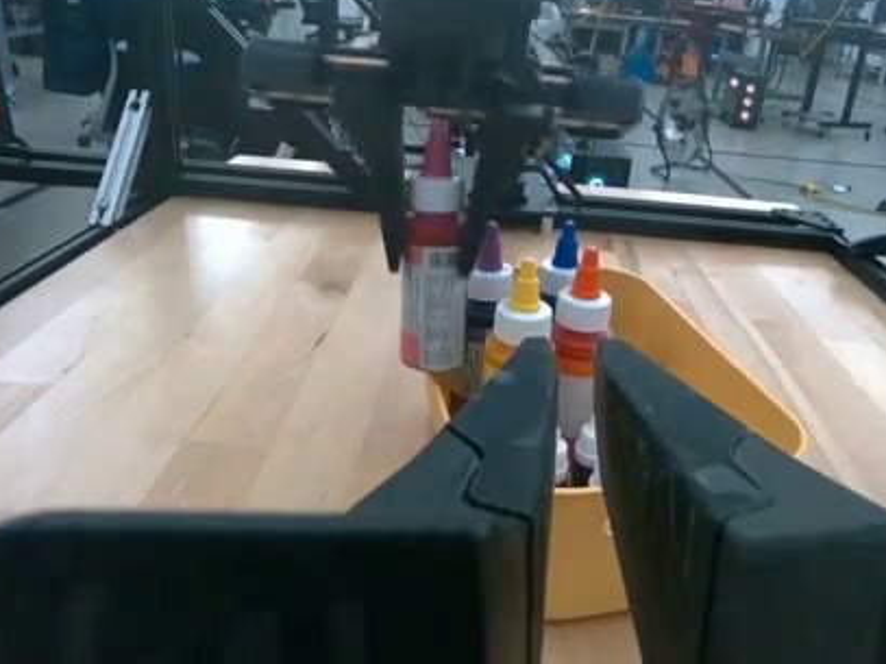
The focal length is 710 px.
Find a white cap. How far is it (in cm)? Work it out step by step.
Location: (519, 318)
Edge pixels: (494, 320), (550, 327)
Span in the image = sqrt((550 - 494)^2 + (327 - 320)^2) = 56 px
Physical span: about 2.7 cm
Depth = focal length * physical span / span in the image = 710 * 2.7 / 56 = 34.2 cm
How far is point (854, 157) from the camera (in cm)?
444.5
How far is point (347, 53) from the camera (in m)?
0.313
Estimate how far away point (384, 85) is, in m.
0.309
